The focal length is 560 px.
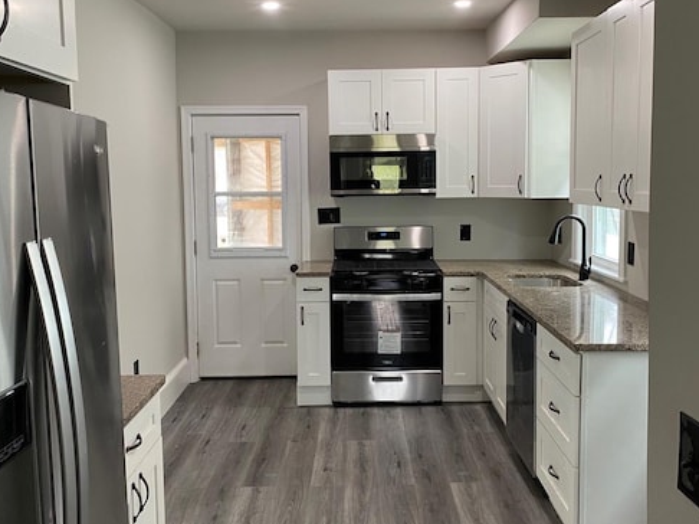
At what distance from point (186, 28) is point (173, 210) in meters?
1.33

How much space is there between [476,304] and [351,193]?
45.1 inches

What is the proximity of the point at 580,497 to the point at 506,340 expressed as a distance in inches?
41.2

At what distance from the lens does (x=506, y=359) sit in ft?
10.3

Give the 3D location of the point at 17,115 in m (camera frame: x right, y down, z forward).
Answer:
(-0.55, -0.24, 0.95)

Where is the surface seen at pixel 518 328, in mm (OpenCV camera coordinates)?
(869, 341, 2865)

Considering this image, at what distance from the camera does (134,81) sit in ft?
11.0

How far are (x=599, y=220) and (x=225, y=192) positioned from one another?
2.68m

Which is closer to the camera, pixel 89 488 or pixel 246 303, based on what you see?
pixel 89 488

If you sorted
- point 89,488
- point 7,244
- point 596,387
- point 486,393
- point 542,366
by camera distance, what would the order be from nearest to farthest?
1. point 7,244
2. point 89,488
3. point 596,387
4. point 542,366
5. point 486,393

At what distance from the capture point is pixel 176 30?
4.10 m

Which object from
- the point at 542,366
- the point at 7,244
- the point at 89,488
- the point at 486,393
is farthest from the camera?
the point at 486,393

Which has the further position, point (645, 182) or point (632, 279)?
point (632, 279)

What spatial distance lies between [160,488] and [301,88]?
3.12m

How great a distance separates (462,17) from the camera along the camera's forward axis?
147 inches

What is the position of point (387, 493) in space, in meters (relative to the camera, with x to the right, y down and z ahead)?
(0.19, 1.13, 2.80)

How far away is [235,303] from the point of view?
441 centimetres

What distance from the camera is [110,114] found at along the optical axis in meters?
2.99

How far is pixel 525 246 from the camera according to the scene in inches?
168

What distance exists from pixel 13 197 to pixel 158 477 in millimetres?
1181

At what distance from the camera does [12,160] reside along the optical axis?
935 mm

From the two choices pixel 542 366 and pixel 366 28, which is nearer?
pixel 542 366

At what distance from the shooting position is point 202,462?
317 centimetres
